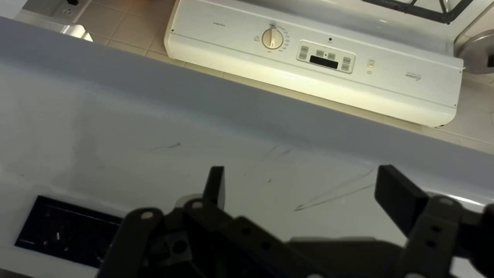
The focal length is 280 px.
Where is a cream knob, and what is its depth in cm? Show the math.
Pixel: (273, 38)
Endpoints: (264, 31), (280, 46)
Apparent span = √((280 − 264)² + (46 − 31)²) = 22 px
Physical span ≈ 5.7 cm
Depth = focal length × physical span ÷ apparent span = 280 × 5.7 ÷ 22 = 72.5 cm
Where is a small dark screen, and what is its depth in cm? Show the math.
Pixel: (323, 62)
Endpoints: (309, 58), (337, 65)
Apparent span = √((337 − 309)² + (65 − 58)²) = 29 px
Physical span ≈ 7.3 cm
Depth = focal length × physical span ÷ apparent span = 280 × 7.3 ÷ 29 = 70.5 cm
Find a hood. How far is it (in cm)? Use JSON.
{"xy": [135, 124], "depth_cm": 20.1}
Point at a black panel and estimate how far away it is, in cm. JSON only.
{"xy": [69, 231], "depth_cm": 28.2}
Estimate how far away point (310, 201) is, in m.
0.229
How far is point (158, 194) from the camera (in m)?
0.264
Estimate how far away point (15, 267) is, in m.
0.296
